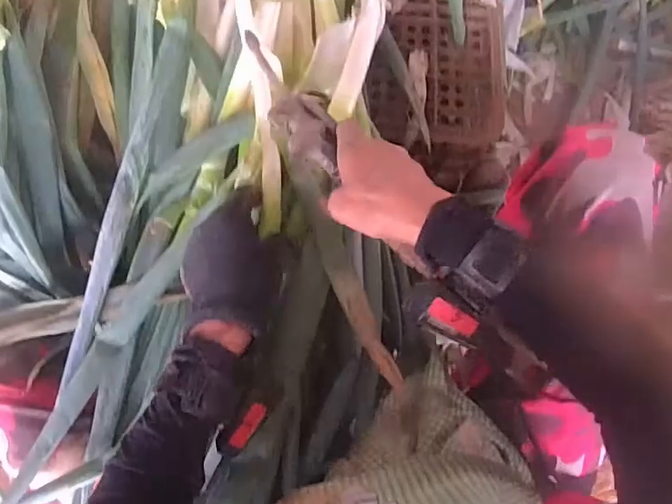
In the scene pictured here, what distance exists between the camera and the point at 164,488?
0.335m

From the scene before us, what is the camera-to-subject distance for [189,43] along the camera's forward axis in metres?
0.545

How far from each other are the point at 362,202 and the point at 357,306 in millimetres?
100

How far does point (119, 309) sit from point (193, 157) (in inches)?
6.81

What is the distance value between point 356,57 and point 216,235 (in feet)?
0.893

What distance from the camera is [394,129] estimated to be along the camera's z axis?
0.631 m

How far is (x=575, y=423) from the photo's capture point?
0.428 metres

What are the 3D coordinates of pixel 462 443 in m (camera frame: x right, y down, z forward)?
(0.113, 0.166, 0.437)

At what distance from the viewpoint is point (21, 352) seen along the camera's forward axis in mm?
476

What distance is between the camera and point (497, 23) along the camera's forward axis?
2.081ft

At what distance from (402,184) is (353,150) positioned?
0.172 ft

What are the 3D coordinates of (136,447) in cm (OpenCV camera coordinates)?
(-13.4, 14.0, 33.8)

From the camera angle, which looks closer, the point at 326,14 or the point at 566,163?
the point at 566,163

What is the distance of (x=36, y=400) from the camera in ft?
1.435

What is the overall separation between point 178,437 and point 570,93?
90.0cm

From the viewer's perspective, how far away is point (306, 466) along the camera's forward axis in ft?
1.501

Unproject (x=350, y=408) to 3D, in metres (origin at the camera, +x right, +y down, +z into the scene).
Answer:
(0.016, 0.147, 0.488)

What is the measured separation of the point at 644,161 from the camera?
394 mm

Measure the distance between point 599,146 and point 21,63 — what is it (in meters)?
0.597
